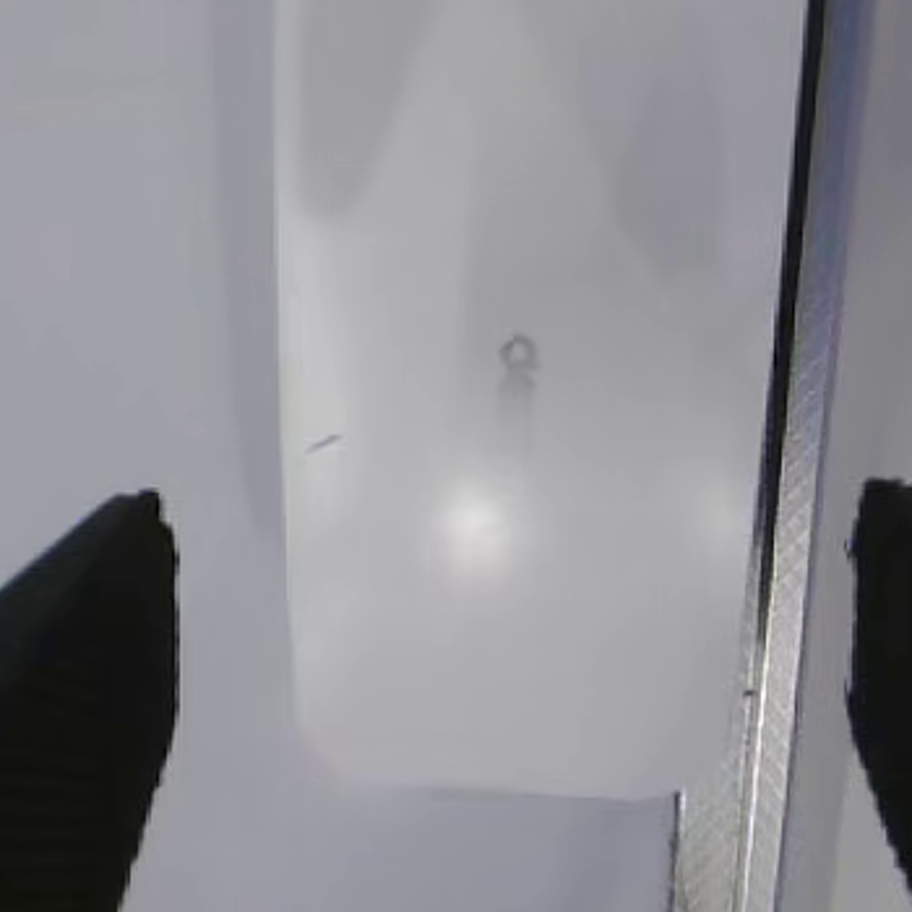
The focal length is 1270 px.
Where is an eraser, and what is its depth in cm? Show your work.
Location: (530, 308)
Edges: (280, 306), (772, 328)
Span in the image = √((772 − 280)² + (328 − 306)²) = 492 px
Physical span ≈ 6.4 cm
Depth = focal length × physical span / span in the image = 1270 × 6.4 / 492 = 16.5 cm
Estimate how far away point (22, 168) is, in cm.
19.8
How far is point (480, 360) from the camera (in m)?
0.17
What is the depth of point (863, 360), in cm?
19.9
